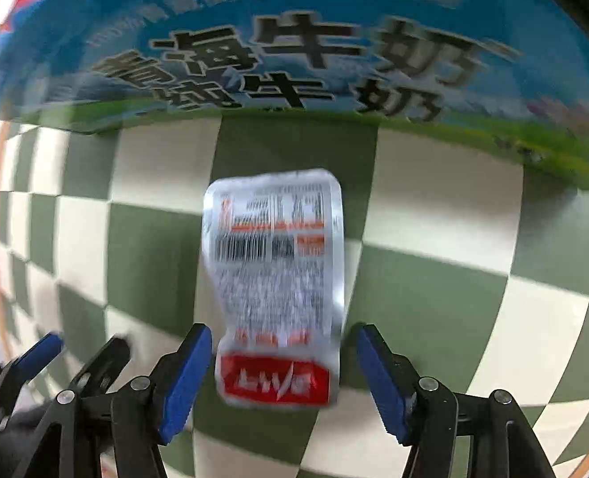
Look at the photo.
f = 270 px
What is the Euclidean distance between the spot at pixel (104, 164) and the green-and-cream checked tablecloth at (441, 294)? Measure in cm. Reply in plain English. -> My estimate is 23.3 centimetres.
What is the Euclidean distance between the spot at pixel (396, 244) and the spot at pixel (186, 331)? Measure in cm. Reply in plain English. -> My estimate is 13.1 centimetres.
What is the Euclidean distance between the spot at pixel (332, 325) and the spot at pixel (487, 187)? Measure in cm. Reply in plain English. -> My estimate is 10.3 centimetres.
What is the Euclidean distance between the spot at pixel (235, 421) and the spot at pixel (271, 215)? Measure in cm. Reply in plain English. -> My estimate is 13.8 centimetres.
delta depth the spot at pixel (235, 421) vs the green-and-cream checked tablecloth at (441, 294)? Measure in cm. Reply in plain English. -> Approximately 3.1 centimetres.
